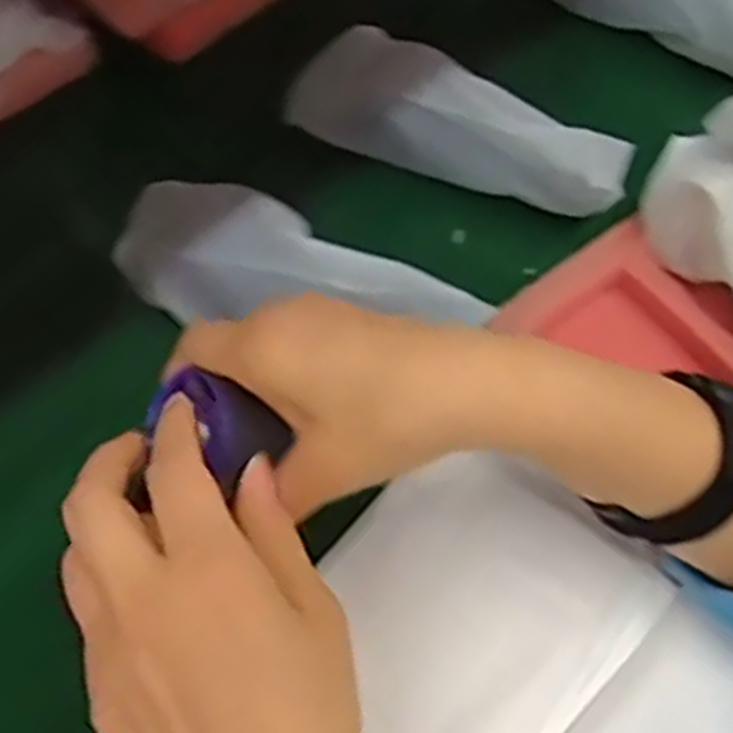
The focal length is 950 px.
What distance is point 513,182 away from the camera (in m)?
0.533

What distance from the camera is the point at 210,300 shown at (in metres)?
0.495

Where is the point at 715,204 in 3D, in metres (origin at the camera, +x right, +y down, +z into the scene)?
(0.177, -0.082, 0.458)

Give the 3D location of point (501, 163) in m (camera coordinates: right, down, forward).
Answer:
(0.078, -0.116, 0.526)

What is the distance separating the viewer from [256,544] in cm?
32.8

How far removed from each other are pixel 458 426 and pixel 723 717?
16.7cm

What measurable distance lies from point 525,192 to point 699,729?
0.293 m

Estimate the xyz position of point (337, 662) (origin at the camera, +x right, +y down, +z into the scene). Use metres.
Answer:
(-0.008, 0.093, 0.313)

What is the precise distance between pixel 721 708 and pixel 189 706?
0.211 meters

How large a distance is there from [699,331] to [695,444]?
15.0 centimetres

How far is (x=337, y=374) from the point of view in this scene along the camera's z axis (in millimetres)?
333

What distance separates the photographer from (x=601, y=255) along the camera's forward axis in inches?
19.78

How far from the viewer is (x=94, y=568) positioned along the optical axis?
0.317 m

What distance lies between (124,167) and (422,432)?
582 mm

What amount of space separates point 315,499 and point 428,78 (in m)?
0.288

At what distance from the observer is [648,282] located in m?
0.491

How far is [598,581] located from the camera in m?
0.415

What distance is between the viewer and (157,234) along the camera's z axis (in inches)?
19.86
